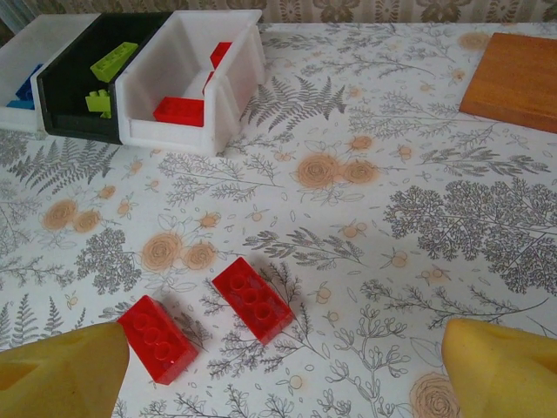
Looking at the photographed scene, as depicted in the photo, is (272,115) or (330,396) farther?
(272,115)

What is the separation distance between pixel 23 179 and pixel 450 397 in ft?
1.666

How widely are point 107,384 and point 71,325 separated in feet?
0.876

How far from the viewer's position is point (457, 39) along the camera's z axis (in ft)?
1.372

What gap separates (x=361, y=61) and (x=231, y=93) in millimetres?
184

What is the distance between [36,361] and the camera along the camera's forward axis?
0.230ft

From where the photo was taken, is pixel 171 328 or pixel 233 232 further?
pixel 233 232

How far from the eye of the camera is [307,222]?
0.315 m

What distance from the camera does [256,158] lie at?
0.370 meters

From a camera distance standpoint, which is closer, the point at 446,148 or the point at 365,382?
the point at 365,382

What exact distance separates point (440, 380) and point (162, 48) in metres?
0.434

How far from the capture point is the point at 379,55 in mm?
429

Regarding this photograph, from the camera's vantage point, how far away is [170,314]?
0.290m

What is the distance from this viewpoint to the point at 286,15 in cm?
51.9

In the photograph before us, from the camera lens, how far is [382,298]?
26.5 cm

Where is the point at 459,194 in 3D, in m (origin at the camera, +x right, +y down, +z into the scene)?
(0.160, -0.013, 0.301)

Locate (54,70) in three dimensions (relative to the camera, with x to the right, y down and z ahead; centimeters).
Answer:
(-27.5, -16.8, 40.7)

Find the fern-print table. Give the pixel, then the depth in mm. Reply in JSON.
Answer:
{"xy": [418, 218], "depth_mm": 297}
